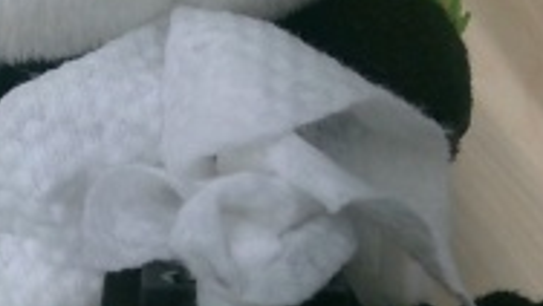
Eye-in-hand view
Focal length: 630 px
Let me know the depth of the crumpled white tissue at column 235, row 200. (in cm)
Its depth is about 8.1 cm.
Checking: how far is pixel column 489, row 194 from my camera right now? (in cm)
Maybe 24.0 cm.
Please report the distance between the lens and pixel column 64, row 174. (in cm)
It's 9.3 cm away.
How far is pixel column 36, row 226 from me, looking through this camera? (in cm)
That's 9.3 cm.
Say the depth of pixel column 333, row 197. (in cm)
Roughly 8.3 cm.
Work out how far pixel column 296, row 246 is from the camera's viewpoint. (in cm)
Estimated at 8.0 cm.
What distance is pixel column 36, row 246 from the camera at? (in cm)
Close to 9.2 cm.
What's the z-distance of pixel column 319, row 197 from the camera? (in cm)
About 8.3 cm from the camera.
